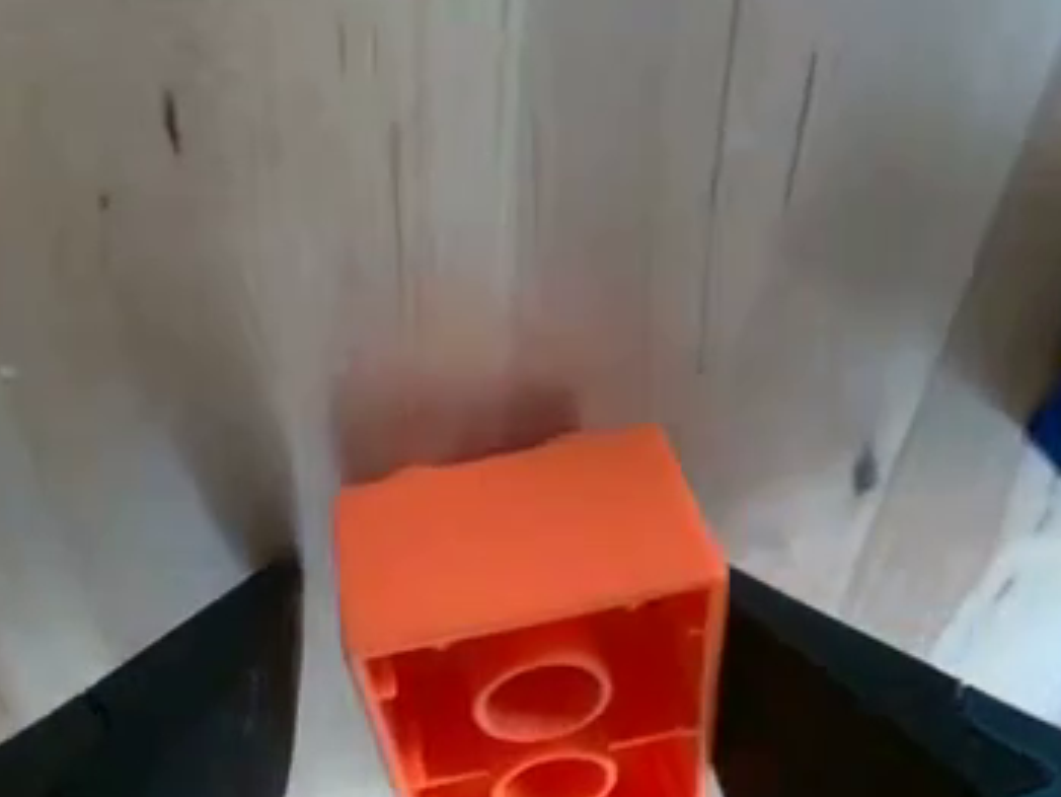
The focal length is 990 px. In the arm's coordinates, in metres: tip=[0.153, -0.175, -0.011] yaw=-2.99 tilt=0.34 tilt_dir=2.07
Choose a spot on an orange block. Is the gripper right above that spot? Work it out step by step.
Orange block: pixel (527, 561)
Going straight down, the gripper lands at: (497, 605)
Error right in the picture: about -0.002 m
Error up in the picture: about 0.024 m
Picture right, in the arm's axes = (cos(yaw), sin(yaw)) = (cos(-2.99), sin(-2.99)) = (-0.989, -0.151)
Picture up, in the arm's axes = (-sin(yaw), cos(yaw)) = (0.151, -0.989)
Move = error right * picture right + error up * picture up = -0.002 * (-0.989, -0.151) + 0.024 * (0.151, -0.989) = (0.006, -0.023) m
Target = tip + move = (0.153, -0.175) + (0.006, -0.023) = (0.159, -0.198) m
Distance to move = sqrt(0.006^2 + (-0.023)^2) = 0.024 m
Lined up (within 0.02 m)? 0.024 >= 0.02, so no
